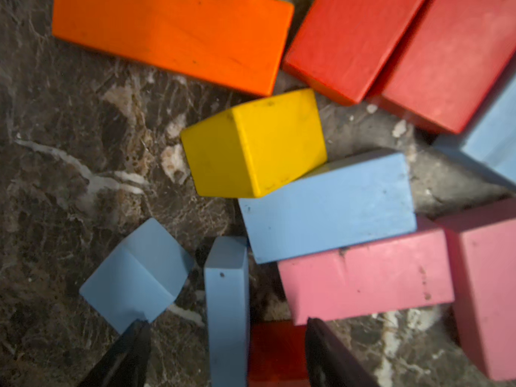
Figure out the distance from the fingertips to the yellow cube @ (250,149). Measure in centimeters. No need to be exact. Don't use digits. six centimetres
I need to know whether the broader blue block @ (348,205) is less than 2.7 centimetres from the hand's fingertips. no
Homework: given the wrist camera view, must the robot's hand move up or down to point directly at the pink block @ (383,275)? up
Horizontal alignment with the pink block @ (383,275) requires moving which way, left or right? right
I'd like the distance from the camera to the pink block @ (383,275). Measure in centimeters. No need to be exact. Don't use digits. nine centimetres
